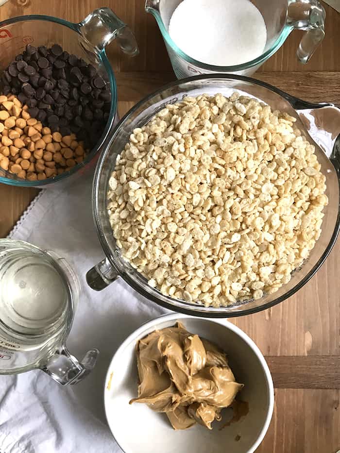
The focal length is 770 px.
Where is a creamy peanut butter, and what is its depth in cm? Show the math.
Pixel: (184, 377)
Endpoints: (142, 339), (220, 411)
Size in the image = √((220 - 142)² + (411 - 339)²) = 106 px
Real size ≈ 9.9 cm
Depth = focal length · real size / size in the image = 770 · 9.9 / 106 = 71.9 cm
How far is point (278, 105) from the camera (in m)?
0.707
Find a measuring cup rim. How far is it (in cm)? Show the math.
Pixel: (215, 67)
Endpoints: (164, 39), (272, 54)
Size in the image = √((272 - 164)² + (54 - 39)²) = 109 px
Real size ≈ 10.1 cm
Depth = focal length · real size / size in the image = 770 · 10.1 / 109 = 71.3 cm
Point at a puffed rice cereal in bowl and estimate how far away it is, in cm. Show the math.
Pixel: (216, 199)
Endpoints: (113, 230), (319, 170)
Size in the image = √((319 - 113)² + (230 - 170)²) = 215 px
Real size ≈ 18.5 cm
Depth = focal length · real size / size in the image = 770 · 18.5 / 215 = 66.3 cm
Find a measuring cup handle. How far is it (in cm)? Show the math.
Pixel: (108, 31)
Endpoints: (84, 19), (139, 50)
Size in the image = √((139 - 84)² + (50 - 19)²) = 63 px
Real size ≈ 6.1 cm
Depth = focal length · real size / size in the image = 770 · 6.1 / 63 = 74.6 cm
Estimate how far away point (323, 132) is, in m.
0.702
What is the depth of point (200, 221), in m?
0.656
